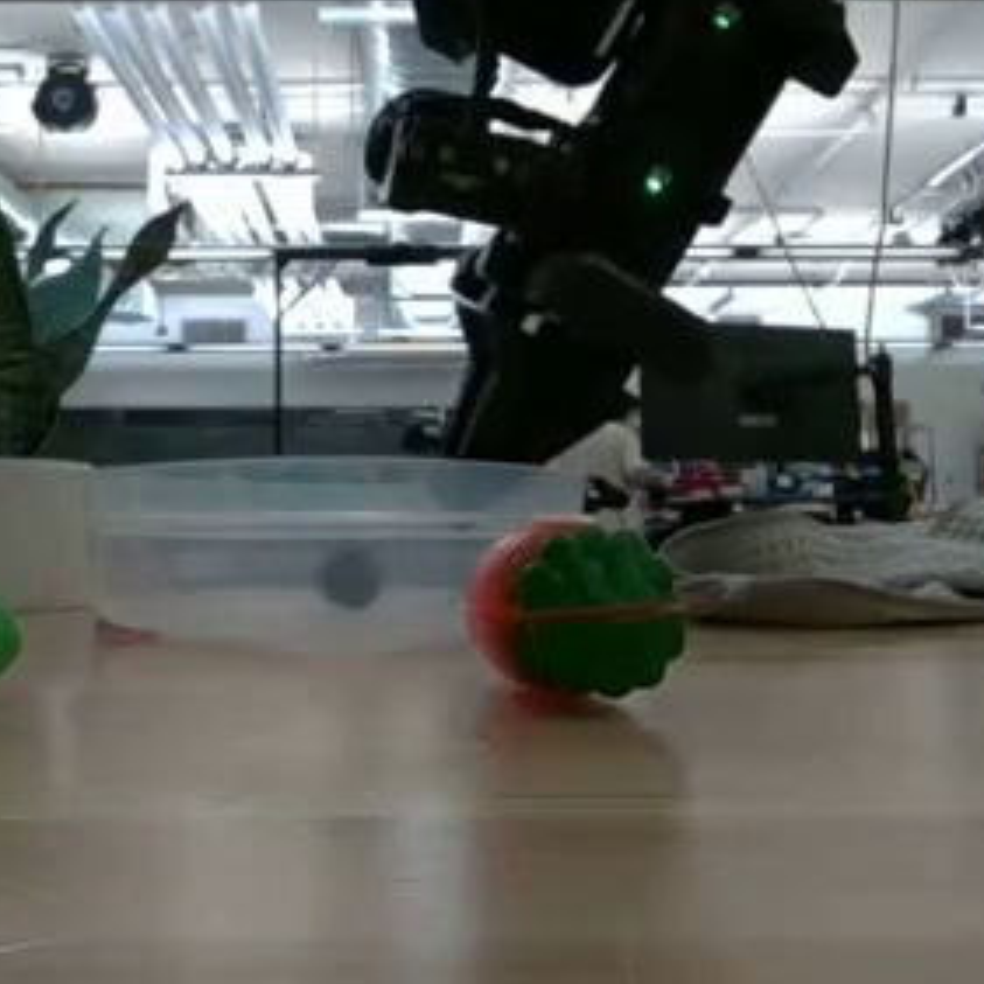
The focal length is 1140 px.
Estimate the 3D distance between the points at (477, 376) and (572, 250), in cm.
11.9
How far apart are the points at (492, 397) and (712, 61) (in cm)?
13.6
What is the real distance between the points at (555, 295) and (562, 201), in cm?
7.2
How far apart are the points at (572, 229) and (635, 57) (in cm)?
6.5
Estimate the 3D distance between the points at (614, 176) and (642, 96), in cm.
2.9
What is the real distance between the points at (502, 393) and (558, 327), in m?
0.068
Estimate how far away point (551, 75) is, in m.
0.423
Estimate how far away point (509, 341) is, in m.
0.373
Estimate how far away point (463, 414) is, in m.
0.442
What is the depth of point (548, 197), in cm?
38.8
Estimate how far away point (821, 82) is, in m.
0.412
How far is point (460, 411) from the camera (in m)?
0.442
